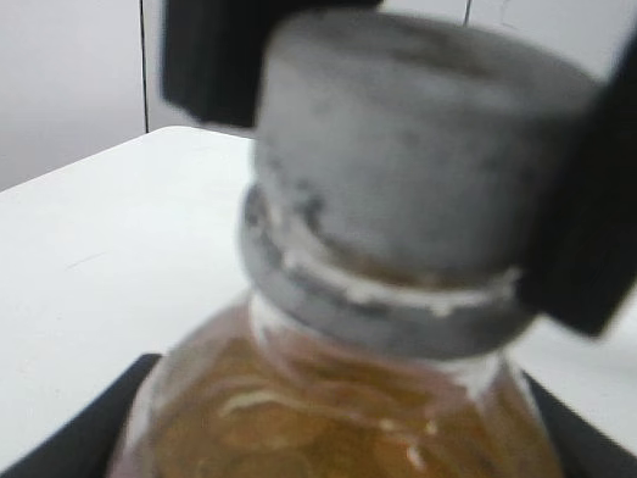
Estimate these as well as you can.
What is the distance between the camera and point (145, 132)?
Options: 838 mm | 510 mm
838 mm
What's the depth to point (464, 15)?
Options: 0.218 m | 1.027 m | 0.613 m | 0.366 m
0.613 m
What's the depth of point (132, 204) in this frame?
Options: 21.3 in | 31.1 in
21.3 in
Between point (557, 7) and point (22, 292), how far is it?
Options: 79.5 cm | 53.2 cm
53.2 cm
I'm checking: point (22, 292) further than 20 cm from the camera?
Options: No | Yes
Yes
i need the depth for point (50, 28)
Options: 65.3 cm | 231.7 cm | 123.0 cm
65.3 cm
